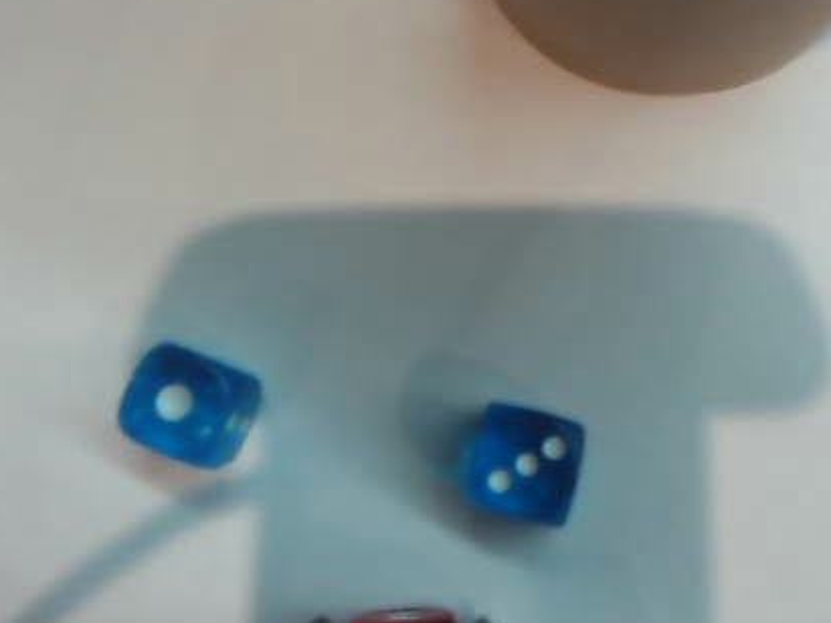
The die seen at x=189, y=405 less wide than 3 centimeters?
Yep
